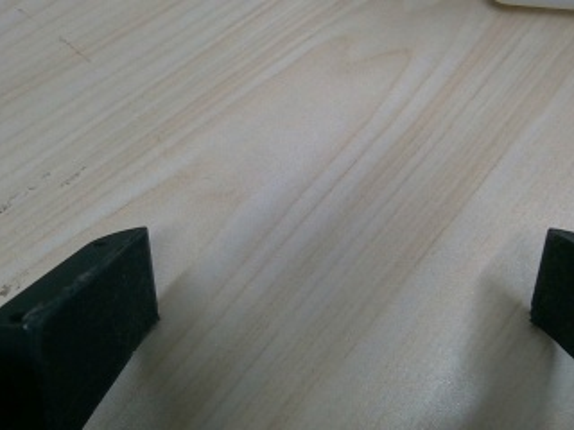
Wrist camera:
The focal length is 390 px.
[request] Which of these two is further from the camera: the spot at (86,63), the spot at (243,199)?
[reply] the spot at (86,63)
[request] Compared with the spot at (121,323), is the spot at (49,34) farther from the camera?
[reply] yes
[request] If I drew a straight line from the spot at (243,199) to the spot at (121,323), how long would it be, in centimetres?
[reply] 4.8 centimeters
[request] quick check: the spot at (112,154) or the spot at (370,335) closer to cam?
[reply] the spot at (370,335)
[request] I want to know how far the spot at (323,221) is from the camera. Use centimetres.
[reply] 10.7 centimeters
